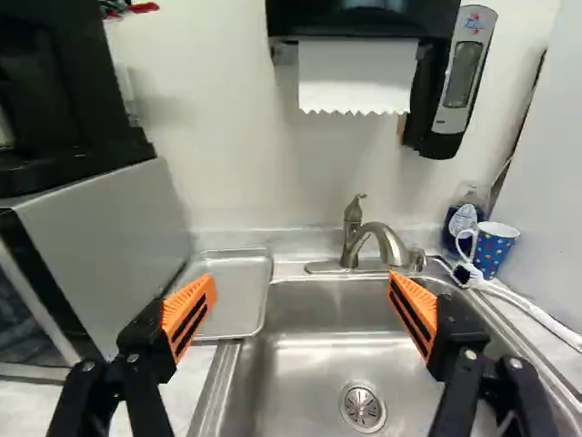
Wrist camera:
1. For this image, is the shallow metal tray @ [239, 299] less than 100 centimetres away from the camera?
Yes.
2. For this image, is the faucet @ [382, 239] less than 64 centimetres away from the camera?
Yes.
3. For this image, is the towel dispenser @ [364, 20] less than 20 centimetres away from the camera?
No.
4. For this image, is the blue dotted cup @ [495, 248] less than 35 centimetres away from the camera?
No.
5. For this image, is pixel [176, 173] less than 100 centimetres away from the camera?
Yes.
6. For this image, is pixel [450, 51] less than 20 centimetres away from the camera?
No.
